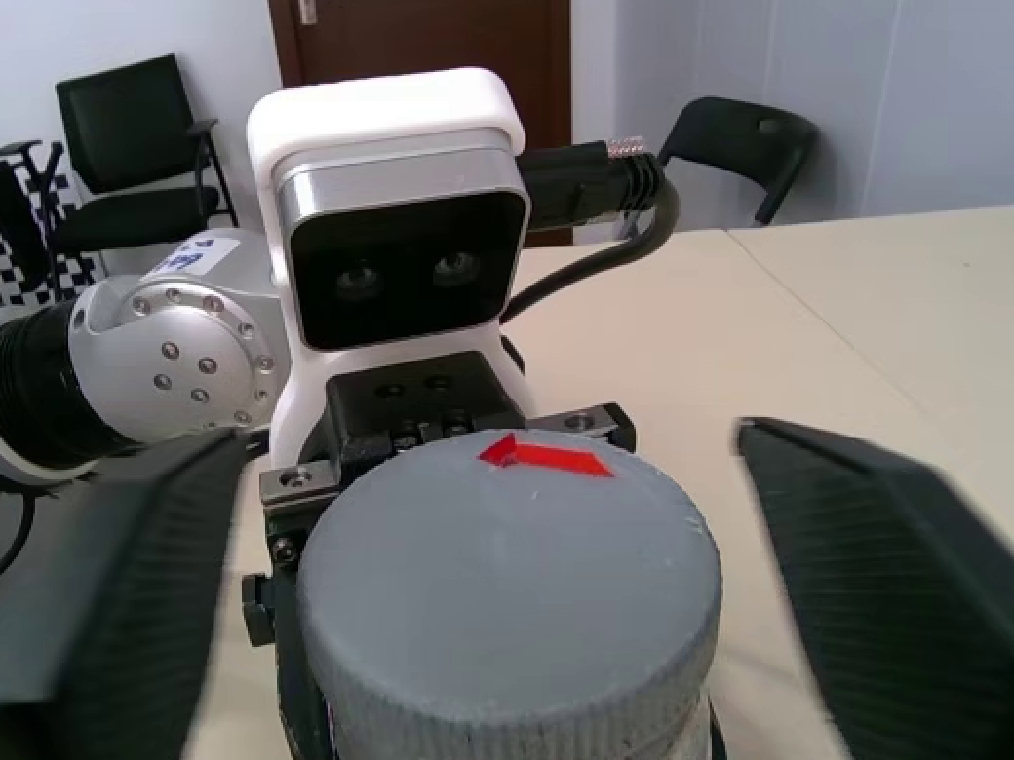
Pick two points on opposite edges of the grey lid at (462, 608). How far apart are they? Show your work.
True size ≈ 4.6 cm
Edge pixels: (303, 619), (719, 592)
Size in pixels = √((719 - 303)² + (619 - 592)²) = 417 px
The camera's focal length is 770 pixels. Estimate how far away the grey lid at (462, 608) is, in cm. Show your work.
Depth = focal length · true size / size in pixels = 770 · 4.6 / 417 = 8.5 cm
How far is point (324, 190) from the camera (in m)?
0.122
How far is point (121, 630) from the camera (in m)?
0.065
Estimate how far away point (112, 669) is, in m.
0.064
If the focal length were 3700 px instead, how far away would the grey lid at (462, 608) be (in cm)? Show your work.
Depth = focal length · true size / size in pixels = 3700 · 4.6 / 417 = 40.8 cm
